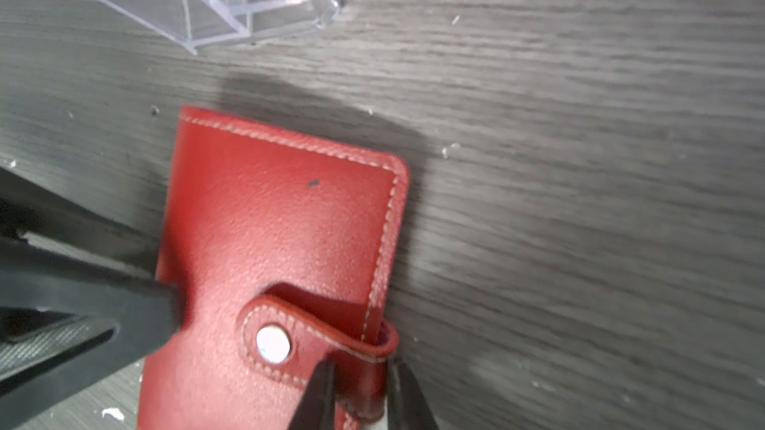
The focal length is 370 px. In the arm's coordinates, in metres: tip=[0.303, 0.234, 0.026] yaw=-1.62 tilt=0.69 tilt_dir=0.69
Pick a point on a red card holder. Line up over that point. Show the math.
Red card holder: at (286, 205)
Going straight down, the gripper lands at: (361, 375)
Offset right in the picture ≈ -0.017 m
Offset up in the picture ≈ 0.041 m
Picture right, in the arm's axes = (cos(yaw), sin(yaw)) = (cos(-1.62), sin(-1.62)) = (-0.049, -0.999)
Picture up, in the arm's axes = (-sin(yaw), cos(yaw)) = (0.999, -0.049)
Move = offset right · picture right + offset up · picture up = -0.017 · (-0.049, -0.999) + 0.041 · (0.999, -0.049) = (0.042, 0.015) m
New position = tip + move = (0.303, 0.234) + (0.042, 0.015) = (0.345, 0.249) m
Distance to move = √(0.042² + 0.015²) = 0.045 m
Lined up before the move (within 0.02 m)? 0.045 ≥ 0.02, so no
